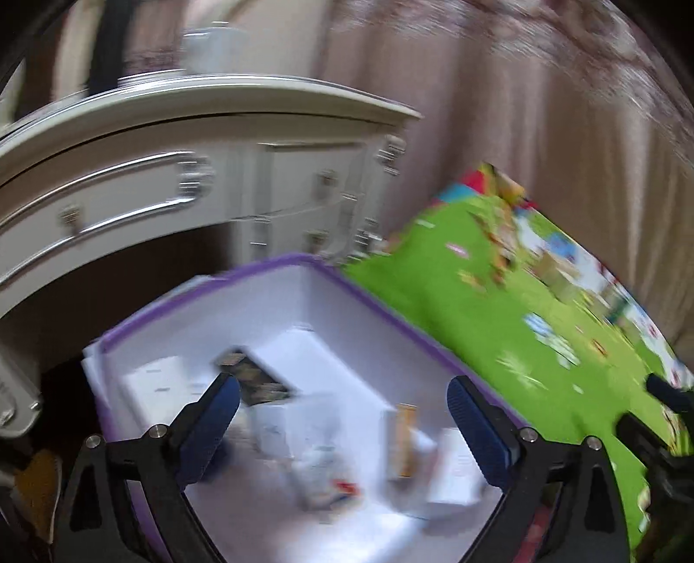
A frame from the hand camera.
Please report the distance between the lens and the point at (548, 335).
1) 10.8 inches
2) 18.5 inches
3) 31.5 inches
1) 10.8 inches
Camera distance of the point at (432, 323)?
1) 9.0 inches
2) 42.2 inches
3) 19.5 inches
1) 9.0 inches
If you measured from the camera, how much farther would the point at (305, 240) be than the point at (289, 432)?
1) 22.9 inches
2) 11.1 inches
2) 11.1 inches
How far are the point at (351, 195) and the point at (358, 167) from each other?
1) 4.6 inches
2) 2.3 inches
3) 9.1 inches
2) 2.3 inches
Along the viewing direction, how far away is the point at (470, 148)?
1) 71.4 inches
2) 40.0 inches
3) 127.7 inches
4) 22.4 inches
4) 22.4 inches
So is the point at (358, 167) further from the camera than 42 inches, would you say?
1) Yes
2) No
2) No
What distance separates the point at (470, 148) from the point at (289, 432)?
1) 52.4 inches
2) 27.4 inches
2) 27.4 inches
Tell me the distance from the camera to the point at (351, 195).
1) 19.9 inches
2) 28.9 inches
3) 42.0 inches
1) 19.9 inches
